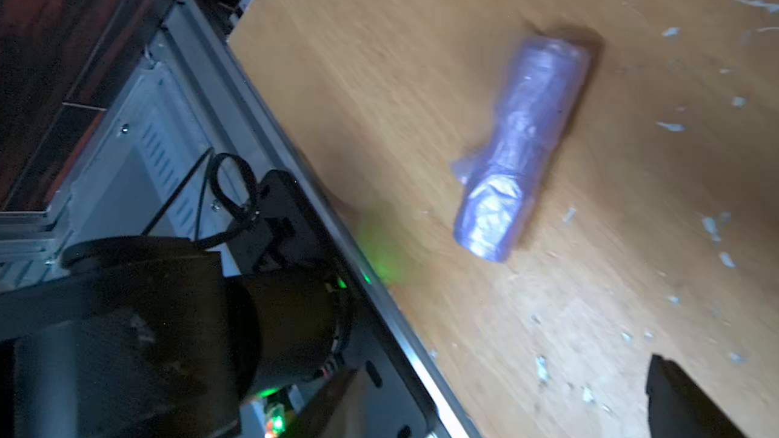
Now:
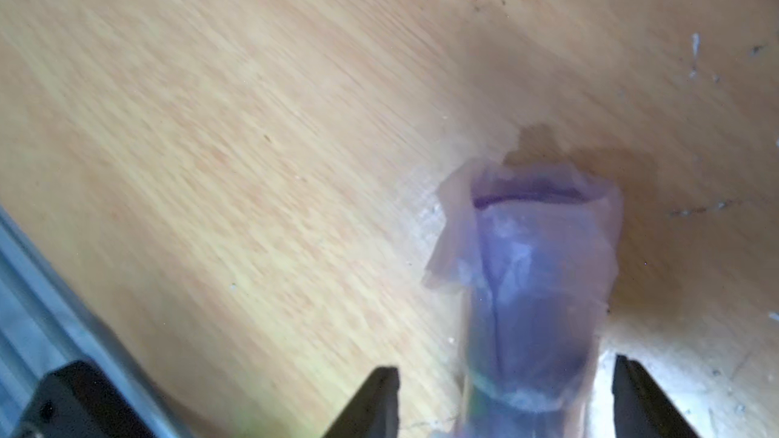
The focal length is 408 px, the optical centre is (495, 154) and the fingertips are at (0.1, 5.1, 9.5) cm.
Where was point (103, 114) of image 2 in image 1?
[323, 37]
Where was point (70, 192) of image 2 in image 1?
[296, 77]
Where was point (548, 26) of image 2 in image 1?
out of view
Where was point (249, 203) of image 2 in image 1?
[393, 79]
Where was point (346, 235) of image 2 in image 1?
[442, 94]
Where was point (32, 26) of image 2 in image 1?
out of view
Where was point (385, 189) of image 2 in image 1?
[468, 69]
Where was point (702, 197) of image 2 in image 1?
[626, 63]
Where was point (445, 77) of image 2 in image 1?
[503, 8]
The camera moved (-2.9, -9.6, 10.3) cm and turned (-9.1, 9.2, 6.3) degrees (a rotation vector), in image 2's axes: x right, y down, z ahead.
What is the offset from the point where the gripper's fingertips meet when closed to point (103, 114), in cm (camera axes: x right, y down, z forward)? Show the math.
In image 1: (323, 37)
Lens distortion: small, but non-square pixels can throw off triangulation
Depth ~ 16.4 cm
Right of the camera = (x - centre x) * depth / focal length = (103 - 495) * 16.4 / 408 = -15.8 cm
Down from the camera = (y - centre y) * depth / focal length = (114 - 154) * 16.4 / 408 = -1.6 cm
From the fingertips = (right, down, depth) - fingertips = (-15.8, -1.6, 16.4) - (0.1, 5.1, 9.5) = (-15.9, -6.7, 6.9) cm
Between the fingers? no
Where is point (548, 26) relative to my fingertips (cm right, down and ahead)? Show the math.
In image 1: out of view, so can't triangulate
Depth ~ 11.8 cm
Right of the camera ~ 1.5 cm
Down from the camera ~ -3.5 cm
From the fingertips = (right, down, depth) - fingertips = (1.5, -3.5, 11.8) - (0.1, 5.1, 9.5) = (1.4, -8.6, 2.3) cm
Between the fingers? no
